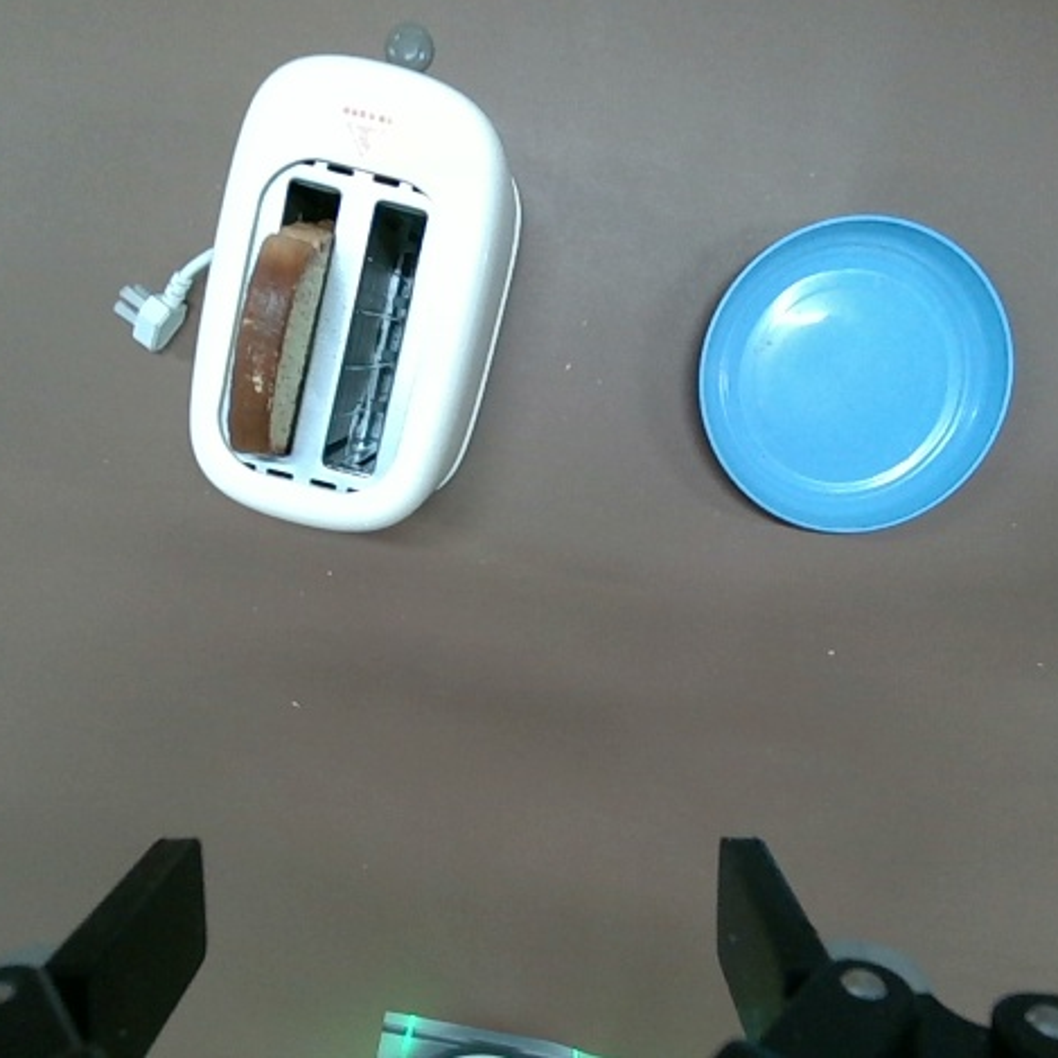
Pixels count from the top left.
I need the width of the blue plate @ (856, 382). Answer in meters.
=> 0.196 metres
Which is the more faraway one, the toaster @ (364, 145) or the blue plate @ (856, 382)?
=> The blue plate
